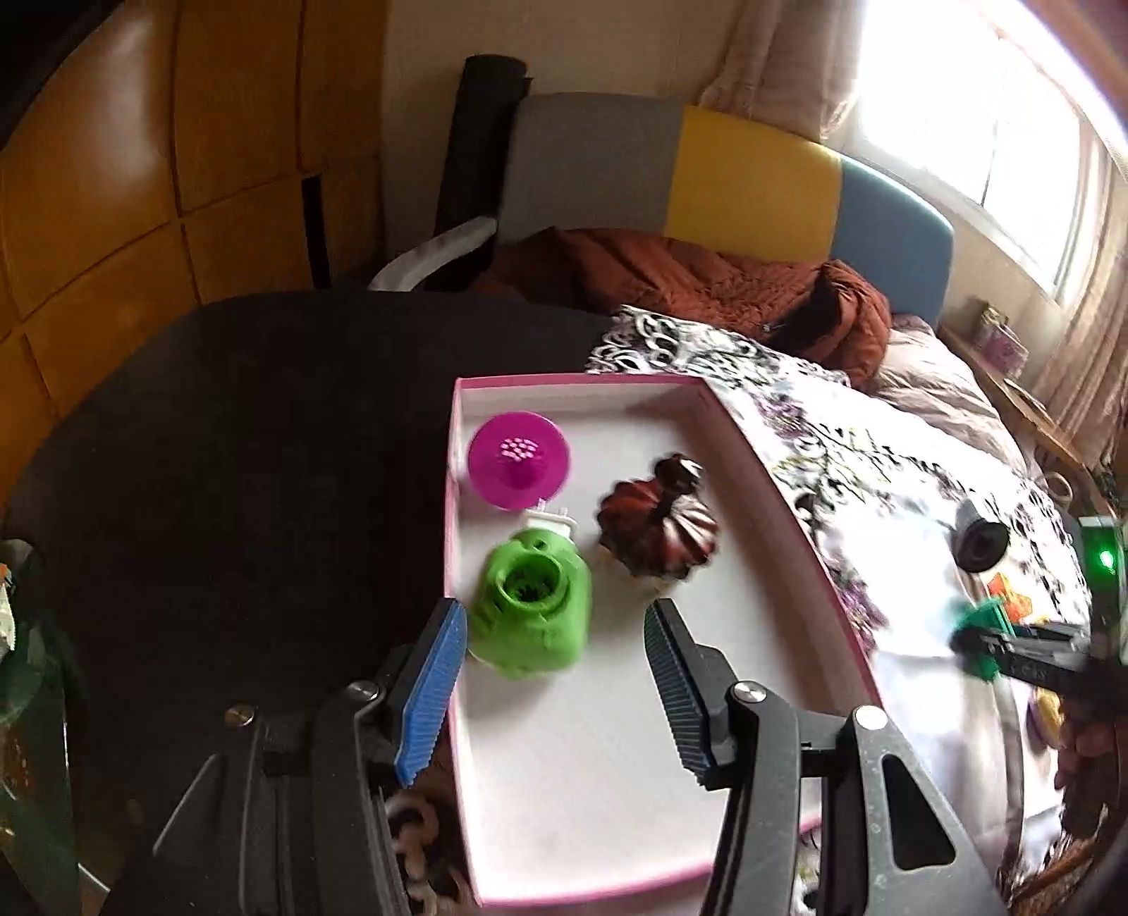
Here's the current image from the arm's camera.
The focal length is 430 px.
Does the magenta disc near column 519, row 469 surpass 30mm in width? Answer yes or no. Yes.
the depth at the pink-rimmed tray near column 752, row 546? Around 24.3cm.
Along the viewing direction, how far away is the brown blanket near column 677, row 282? Around 64.8cm.
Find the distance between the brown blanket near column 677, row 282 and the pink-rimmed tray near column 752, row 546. Around 56.6cm, point to point.
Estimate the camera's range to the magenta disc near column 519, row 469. It's about 24.4cm away.
